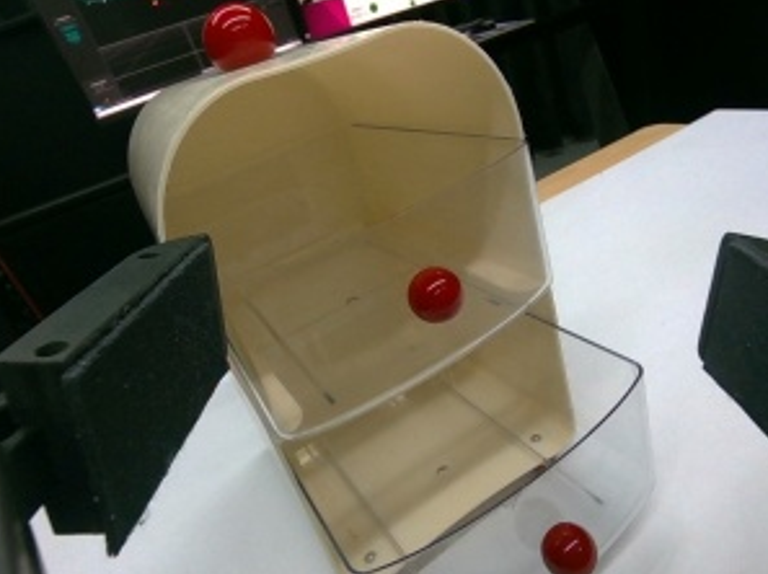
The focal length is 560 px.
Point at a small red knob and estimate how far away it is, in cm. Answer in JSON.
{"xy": [570, 554], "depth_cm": 17.4}
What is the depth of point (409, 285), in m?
0.17
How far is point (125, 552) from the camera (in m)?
0.31
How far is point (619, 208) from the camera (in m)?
0.52
